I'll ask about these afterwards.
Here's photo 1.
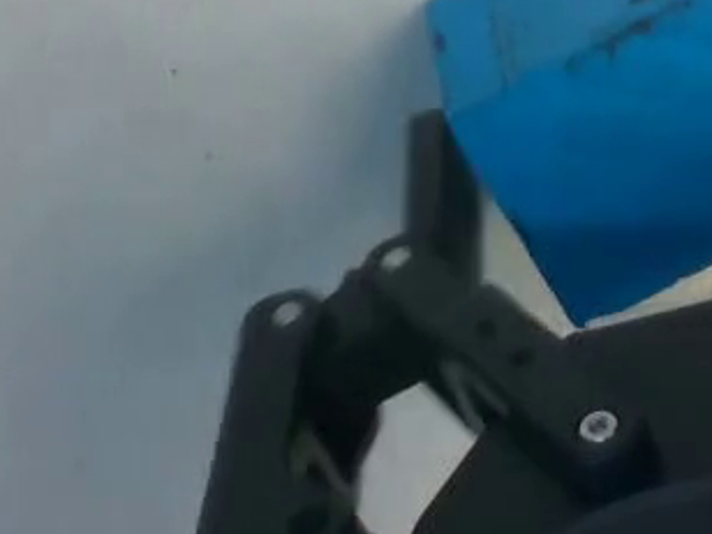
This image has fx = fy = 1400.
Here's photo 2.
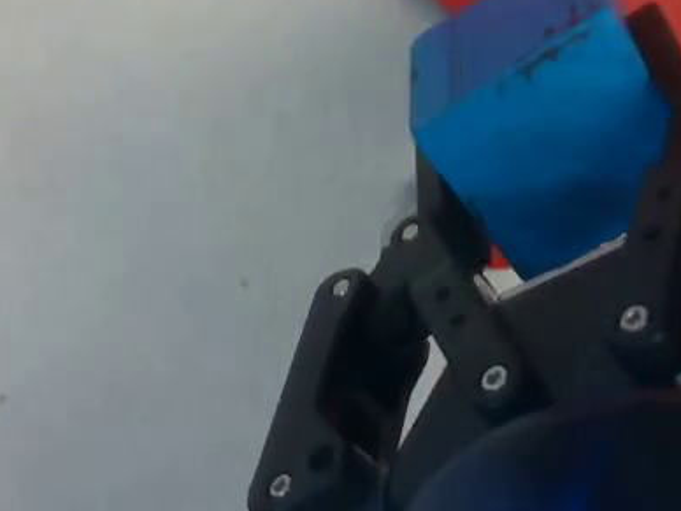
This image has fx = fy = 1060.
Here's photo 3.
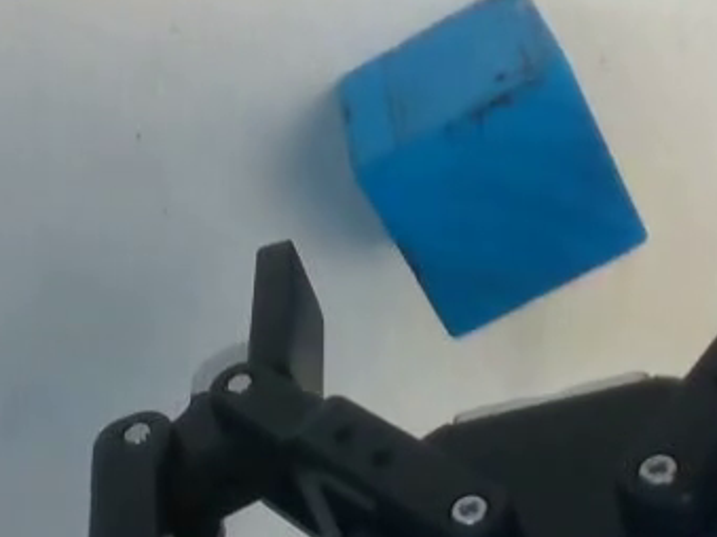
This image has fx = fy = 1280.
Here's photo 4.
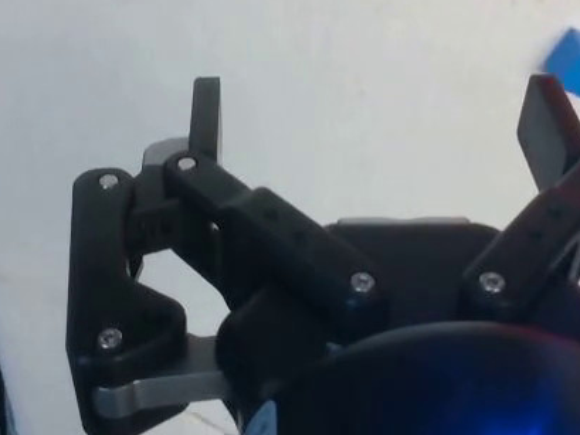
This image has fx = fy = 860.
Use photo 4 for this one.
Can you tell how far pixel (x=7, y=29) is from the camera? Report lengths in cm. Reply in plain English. About 55.7 cm from the camera.
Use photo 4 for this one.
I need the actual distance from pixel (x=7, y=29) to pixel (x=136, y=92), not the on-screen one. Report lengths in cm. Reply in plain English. Just about 9.3 cm.
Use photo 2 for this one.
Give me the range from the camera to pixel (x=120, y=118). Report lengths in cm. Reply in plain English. I'd estimate 38.2 cm.
